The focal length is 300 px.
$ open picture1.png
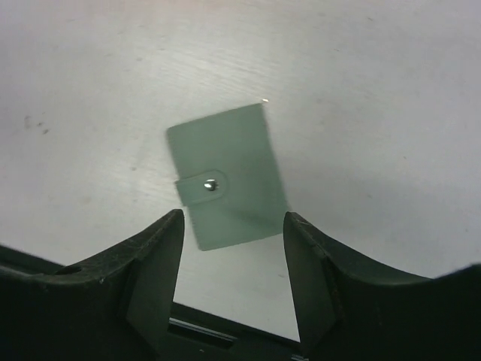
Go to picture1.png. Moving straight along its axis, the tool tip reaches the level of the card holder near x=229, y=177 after 79 mm.
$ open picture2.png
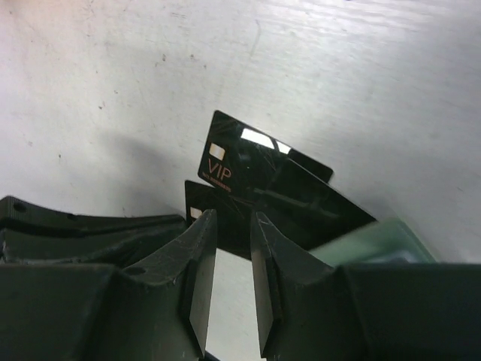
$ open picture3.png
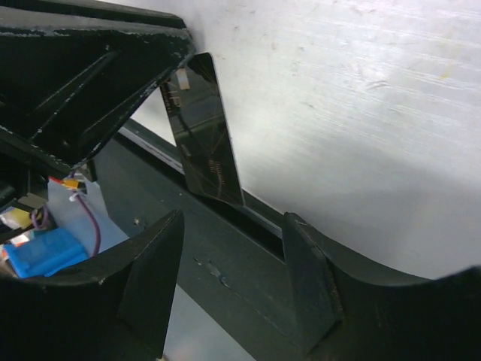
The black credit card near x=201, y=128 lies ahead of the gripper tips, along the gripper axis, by 49 mm.
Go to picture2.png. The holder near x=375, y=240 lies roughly 73 mm from the fingertips.
